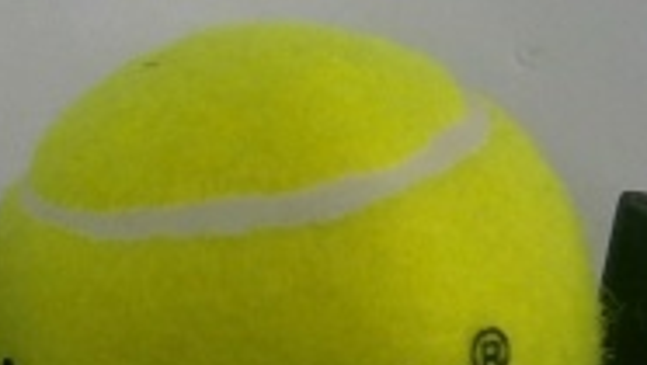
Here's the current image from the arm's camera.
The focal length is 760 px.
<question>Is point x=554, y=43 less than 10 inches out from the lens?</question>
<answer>yes</answer>
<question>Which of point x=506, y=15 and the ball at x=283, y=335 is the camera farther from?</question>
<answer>Point x=506, y=15 is the farther one.</answer>
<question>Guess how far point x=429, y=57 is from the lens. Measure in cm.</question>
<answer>The camera is 13.4 centimeters from point x=429, y=57.</answer>
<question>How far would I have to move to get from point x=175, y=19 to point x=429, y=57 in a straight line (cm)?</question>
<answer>They're about 4.4 centimeters apart.</answer>
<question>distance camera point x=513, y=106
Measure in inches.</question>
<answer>Maybe 5.2 inches.</answer>
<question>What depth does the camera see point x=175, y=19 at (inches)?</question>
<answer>Estimated at 5.2 inches.</answer>
